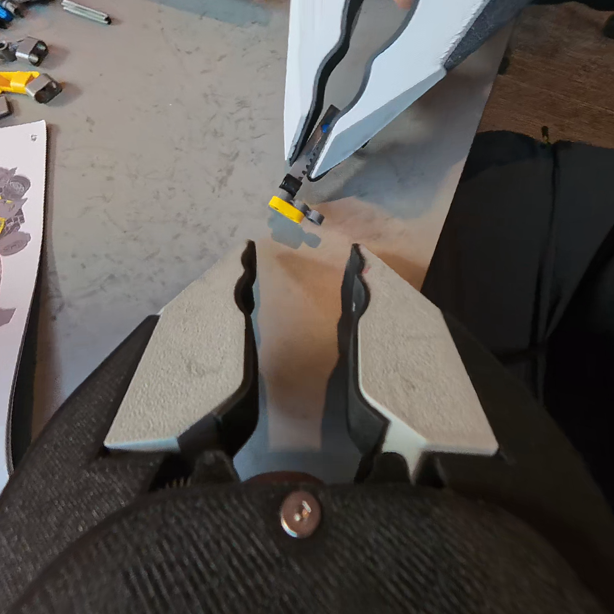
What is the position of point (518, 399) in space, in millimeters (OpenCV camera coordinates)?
(44, 19, 73)

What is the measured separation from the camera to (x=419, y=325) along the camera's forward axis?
91 mm

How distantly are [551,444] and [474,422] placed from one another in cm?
1.3

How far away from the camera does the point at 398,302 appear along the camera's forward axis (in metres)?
0.098

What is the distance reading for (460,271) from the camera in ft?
0.896

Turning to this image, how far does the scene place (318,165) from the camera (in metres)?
0.141

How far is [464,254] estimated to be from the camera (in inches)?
10.77

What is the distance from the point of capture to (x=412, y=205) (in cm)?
16.3

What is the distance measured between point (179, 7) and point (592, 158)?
0.327m

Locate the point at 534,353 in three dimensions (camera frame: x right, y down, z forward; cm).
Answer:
(16.7, 3.2, 25.3)

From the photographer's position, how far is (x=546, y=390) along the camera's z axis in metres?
0.241

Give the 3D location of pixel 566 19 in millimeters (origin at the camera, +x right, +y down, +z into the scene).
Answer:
(806, -895, 978)

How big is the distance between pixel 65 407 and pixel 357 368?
62mm

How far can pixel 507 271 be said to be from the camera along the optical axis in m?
0.263

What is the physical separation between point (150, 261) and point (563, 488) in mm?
162

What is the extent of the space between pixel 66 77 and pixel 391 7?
190mm

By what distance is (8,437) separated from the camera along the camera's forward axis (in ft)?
0.436
